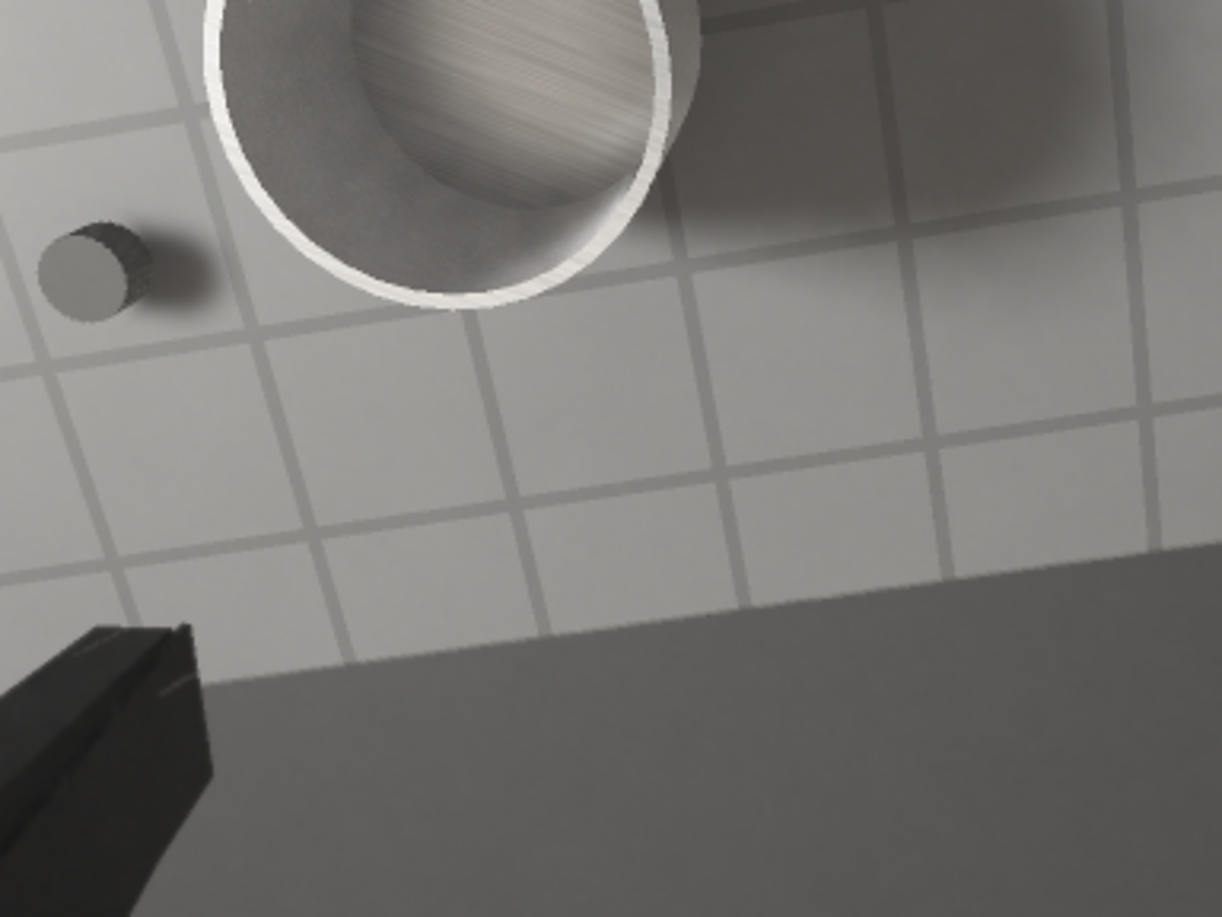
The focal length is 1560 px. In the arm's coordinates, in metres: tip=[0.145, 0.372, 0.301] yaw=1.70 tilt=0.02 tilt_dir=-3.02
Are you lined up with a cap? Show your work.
Cap: pixel (93, 272)
Spot straight below the gripper: (794, 170)
Error right in the picture ≈ -0.171 m
Error up in the picture ≈ -0.025 m
Picture right, in the arm's axes = (cos(yaw), sin(yaw)) = (cos(1.70), sin(1.70)) = (-0.129, 0.992)
Picture up, in the arm's axes = (-sin(yaw), cos(yaw)) = (-0.992, -0.129)
Move = error right × picture right + error up × picture up = -0.171 × (-0.129, 0.992) + (-0.025) × (-0.992, -0.129) = (0.047, -0.166) m
Target = tip + move = (0.145, 0.372) + (0.047, -0.166) = (0.192, 0.206) m
Length of the move = √(0.047² + (-0.166)²) = 0.173 m
Lined up (within 0.02 m)? 0.173 ≥ 0.02, so no
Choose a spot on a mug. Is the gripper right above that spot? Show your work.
Mug: pixel (434, 55)
Spot straight below the gripper: (794, 170)
Error right in the picture ≈ -0.087 m
Error up in the picture ≈ 0.025 m
Picture right, in the arm's axes = (cos(yaw), sin(yaw)) = (cos(1.70), sin(1.70)) = (-0.129, 0.992)
Picture up, in the arm's axes = (-sin(yaw), cos(yaw)) = (-0.992, -0.129)
Move = error right × picture right + error up × picture up = -0.087 × (-0.129, 0.992) + 0.025 × (-0.992, -0.129) = (-0.014, -0.090) m
Target = tip + move = (0.145, 0.372) + (-0.014, -0.090) = (0.131, 0.282) m
Length of the move = √((-0.014)² + (-0.090)²) = 0.091 m
Lined up (within 0.02 m)? 0.091 ≥ 0.02, so no
